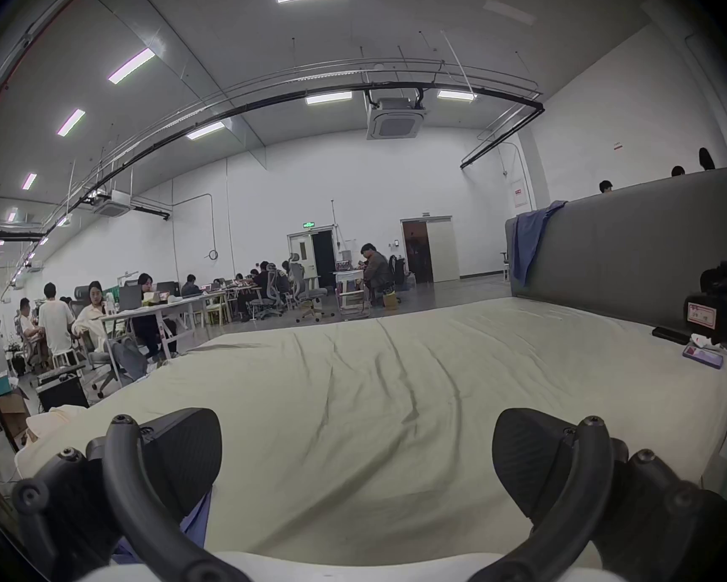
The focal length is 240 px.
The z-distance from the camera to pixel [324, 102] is 16.5 ft.
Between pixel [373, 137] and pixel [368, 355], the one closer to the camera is pixel [368, 355].
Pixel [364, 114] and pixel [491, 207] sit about 16.6 ft from each other.
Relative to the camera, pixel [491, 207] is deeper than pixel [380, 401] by 21.7 ft.
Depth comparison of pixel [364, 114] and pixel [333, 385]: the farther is pixel [364, 114].
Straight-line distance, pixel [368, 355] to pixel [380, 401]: 1.0 ft.
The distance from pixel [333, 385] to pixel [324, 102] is 22.7 ft.
